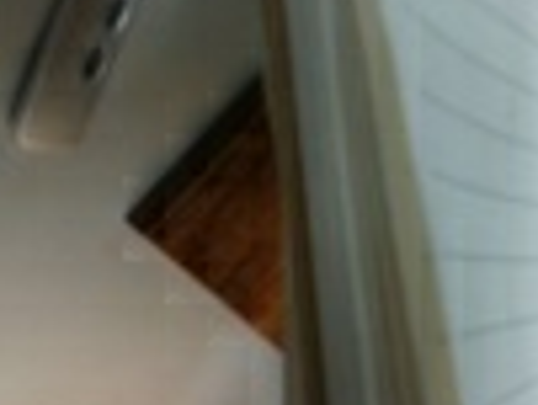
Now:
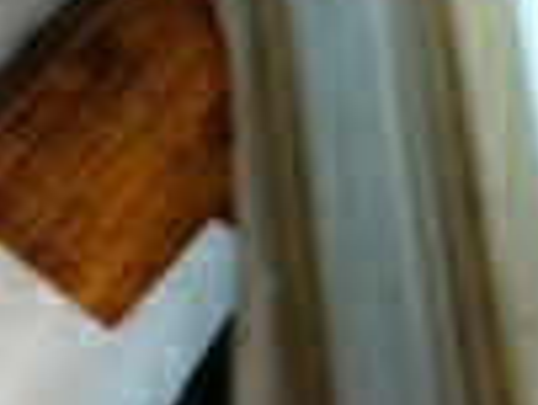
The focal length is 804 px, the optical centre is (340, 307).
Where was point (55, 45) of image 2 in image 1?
[241, 119]
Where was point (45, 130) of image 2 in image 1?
[232, 188]
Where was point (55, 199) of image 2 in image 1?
[240, 243]
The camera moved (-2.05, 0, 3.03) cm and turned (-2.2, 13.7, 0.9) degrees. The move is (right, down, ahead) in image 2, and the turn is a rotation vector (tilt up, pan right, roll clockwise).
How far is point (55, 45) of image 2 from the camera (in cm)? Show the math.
In image 1: (241, 119)
Lens distortion: too large to triangulate
Depth ≈ 23.7 cm
